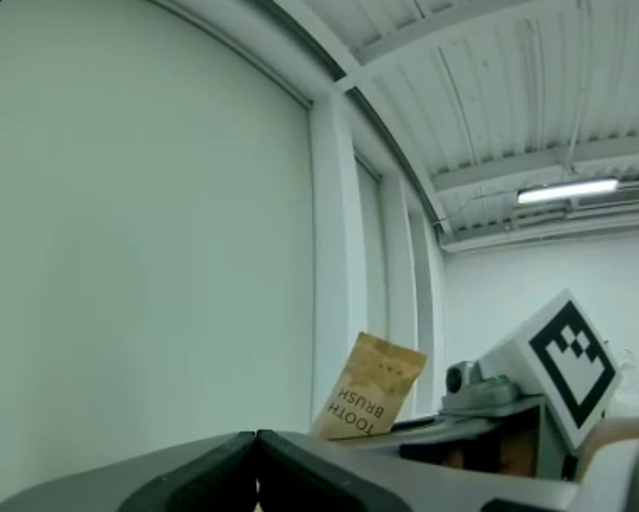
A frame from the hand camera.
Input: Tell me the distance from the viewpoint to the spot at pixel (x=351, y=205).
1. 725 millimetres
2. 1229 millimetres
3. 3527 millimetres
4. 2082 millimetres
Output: 2. 1229 millimetres
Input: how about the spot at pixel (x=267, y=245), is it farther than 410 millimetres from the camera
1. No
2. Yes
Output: 2. Yes
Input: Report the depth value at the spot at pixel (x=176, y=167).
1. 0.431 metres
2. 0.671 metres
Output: 2. 0.671 metres
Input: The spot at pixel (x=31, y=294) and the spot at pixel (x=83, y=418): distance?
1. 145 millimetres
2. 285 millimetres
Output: 2. 285 millimetres
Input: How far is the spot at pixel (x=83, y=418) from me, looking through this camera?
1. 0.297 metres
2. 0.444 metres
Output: 1. 0.297 metres
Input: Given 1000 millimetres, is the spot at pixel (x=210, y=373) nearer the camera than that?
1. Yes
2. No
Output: 1. Yes
